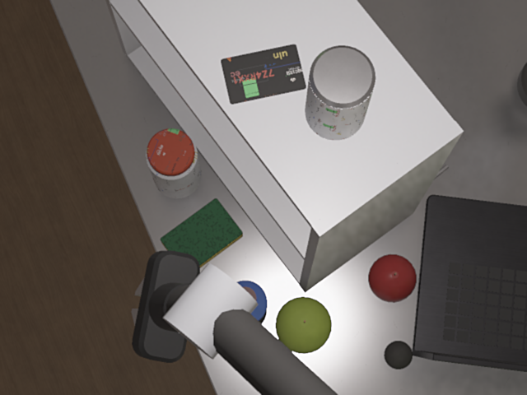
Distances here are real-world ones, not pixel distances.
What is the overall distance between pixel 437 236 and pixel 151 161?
426mm

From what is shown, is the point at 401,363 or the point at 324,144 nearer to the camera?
the point at 324,144

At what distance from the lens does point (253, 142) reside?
1.23 m

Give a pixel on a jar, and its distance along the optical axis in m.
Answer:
(174, 163), 1.514 m

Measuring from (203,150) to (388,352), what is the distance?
15.43 inches

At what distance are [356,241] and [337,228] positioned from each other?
0.770 feet

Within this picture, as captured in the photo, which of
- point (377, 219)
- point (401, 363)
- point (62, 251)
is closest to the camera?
point (377, 219)

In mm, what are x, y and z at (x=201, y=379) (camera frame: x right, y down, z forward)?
(-138, 406, 2524)

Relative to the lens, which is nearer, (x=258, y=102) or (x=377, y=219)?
(x=258, y=102)

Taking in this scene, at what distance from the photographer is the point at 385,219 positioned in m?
1.47

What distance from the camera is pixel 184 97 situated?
1452 mm

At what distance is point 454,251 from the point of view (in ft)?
5.30

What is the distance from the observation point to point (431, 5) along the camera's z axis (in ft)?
5.62

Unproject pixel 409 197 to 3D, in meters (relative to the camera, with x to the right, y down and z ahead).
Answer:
(0.186, 0.001, 1.441)

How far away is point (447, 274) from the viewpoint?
1.61 metres

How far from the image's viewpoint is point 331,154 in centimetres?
122.5

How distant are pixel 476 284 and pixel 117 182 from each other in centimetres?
121.7

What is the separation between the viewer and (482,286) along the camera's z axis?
1.60 meters

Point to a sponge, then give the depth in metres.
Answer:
[204, 233], 1.608 metres
